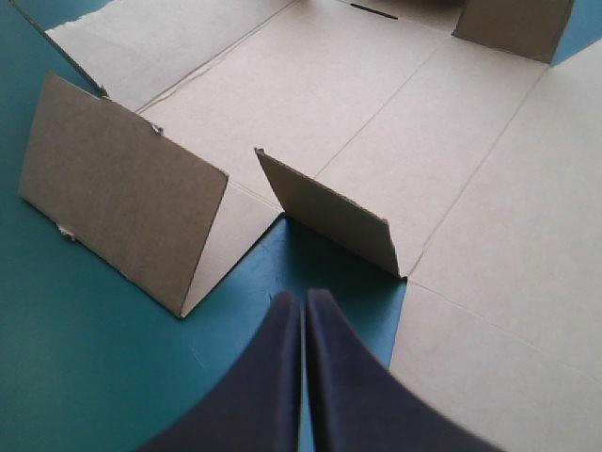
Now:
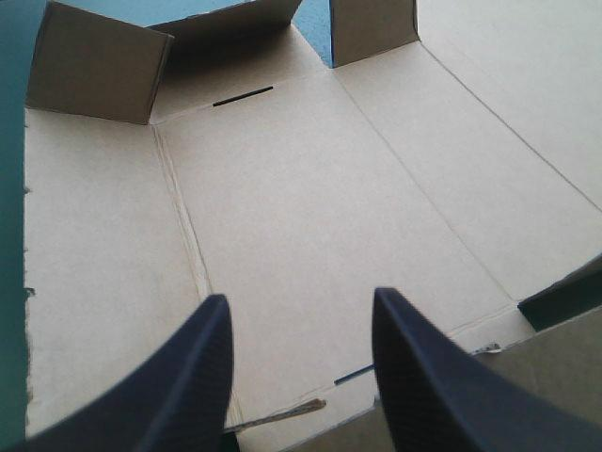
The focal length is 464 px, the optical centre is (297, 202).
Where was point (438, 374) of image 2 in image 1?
on the gripper
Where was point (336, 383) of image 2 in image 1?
hidden
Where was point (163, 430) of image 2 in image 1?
on the gripper
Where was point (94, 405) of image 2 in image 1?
on the gripper
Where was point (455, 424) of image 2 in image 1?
on the gripper
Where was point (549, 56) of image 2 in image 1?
out of view
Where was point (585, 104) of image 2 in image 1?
out of view
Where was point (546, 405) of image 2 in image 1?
on the gripper
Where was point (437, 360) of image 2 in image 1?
on the gripper
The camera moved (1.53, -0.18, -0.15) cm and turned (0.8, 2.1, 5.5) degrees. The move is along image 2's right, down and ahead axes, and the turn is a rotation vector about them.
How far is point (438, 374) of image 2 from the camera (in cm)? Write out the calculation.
Same point in image 1: it moves with the camera, so can't triangulate
Estimated depth ~ 7.8 cm
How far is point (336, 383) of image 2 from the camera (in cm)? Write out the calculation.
Same point in image 1: hidden, so can't triangulate
Estimated depth ~ 27.2 cm
